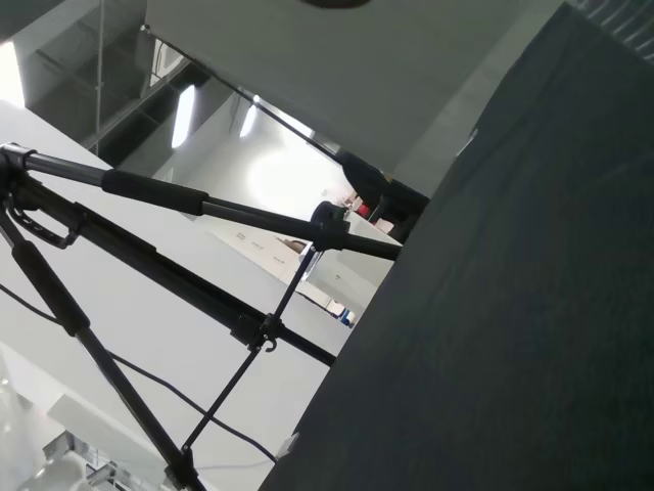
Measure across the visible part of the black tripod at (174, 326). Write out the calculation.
Physical span ≈ 30.0 cm
Endpoints: (152, 442), (201, 192)
Apparent span = √((201 − 152)² + (442 − 192)²) = 255 px
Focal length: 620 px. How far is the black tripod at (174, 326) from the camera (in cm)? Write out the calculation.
Distance from the camera = focal length × physical span / apparent span = 620 × 30.0 / 255 = 72.9 cm
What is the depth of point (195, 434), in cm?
76.3
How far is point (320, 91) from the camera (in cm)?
200.3
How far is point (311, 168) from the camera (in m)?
6.457
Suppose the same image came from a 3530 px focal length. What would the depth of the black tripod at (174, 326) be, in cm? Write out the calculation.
Distance from the camera = focal length × physical span / apparent span = 3530 × 30.0 / 255 = 415.3 cm
